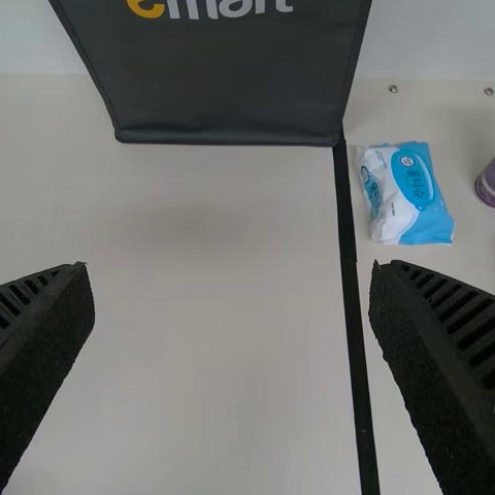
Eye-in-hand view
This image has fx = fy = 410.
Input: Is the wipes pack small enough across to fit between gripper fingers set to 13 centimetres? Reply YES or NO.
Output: YES
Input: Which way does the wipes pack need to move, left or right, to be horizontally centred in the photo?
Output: left
